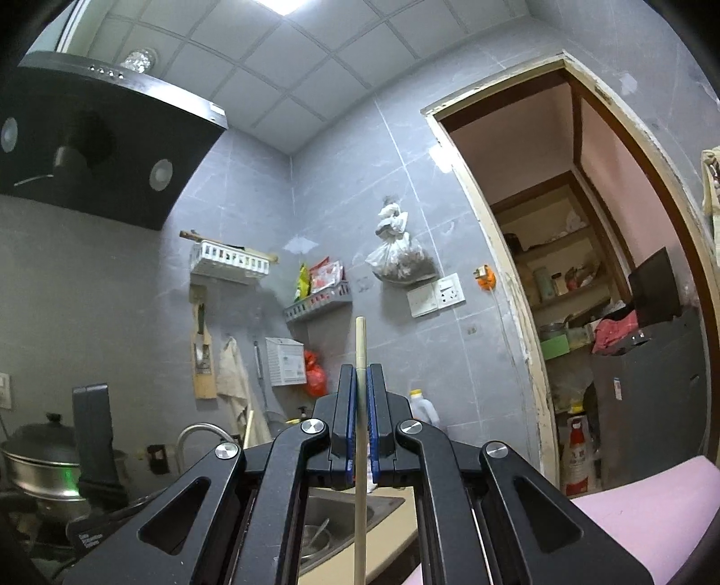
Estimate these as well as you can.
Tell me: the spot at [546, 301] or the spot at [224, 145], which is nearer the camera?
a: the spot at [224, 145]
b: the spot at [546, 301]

a: the spot at [224, 145]

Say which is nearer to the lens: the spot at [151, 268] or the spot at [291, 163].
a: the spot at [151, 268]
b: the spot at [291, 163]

a: the spot at [151, 268]

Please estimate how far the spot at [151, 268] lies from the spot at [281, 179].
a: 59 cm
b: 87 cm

b: 87 cm

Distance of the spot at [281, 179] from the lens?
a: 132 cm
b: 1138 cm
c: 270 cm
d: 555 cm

a: 132 cm

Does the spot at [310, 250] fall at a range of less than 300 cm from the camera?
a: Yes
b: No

a: Yes

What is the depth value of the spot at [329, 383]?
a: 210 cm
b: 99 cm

b: 99 cm

